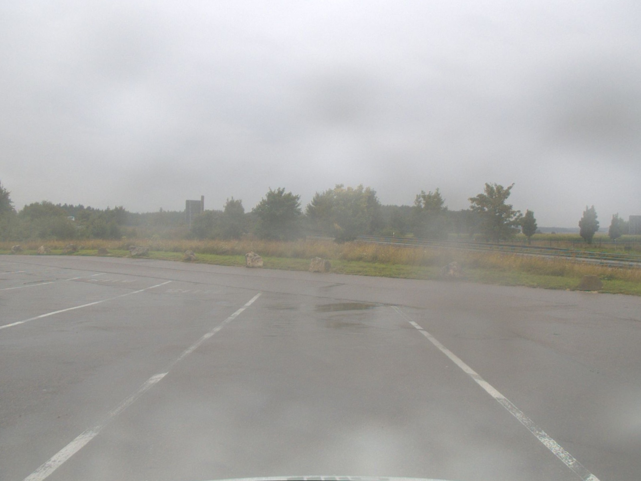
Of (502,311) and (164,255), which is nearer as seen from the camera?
(502,311)

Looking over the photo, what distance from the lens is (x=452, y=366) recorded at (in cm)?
815

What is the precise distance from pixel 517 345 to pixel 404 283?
38.9 ft

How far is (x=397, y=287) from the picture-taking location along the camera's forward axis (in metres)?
20.2

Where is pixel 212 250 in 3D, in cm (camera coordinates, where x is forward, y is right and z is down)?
(3749, -626, 57)

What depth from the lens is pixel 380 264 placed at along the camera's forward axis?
27476 mm

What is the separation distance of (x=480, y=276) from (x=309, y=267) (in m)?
7.88

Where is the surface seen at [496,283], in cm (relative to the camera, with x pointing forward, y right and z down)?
(2162, 583, 135)

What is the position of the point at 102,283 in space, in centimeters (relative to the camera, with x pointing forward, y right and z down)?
(2129, -723, 136)

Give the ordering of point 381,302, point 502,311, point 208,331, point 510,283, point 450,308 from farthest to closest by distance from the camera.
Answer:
1. point 510,283
2. point 381,302
3. point 450,308
4. point 502,311
5. point 208,331

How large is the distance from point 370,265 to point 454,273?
17.7 ft

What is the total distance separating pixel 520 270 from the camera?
23.8 metres

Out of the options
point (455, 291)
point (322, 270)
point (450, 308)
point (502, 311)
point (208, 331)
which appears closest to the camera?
point (208, 331)

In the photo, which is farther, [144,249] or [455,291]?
[144,249]

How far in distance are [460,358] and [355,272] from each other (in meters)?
17.9

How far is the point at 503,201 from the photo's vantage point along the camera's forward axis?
73.1 meters

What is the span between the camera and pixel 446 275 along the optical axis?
23.1m

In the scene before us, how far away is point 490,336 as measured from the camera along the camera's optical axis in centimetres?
1068

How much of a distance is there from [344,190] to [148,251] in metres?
28.8

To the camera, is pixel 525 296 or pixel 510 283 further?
pixel 510 283

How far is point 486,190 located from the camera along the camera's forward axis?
74461 mm

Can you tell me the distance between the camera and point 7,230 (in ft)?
256

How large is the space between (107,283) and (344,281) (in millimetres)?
8001
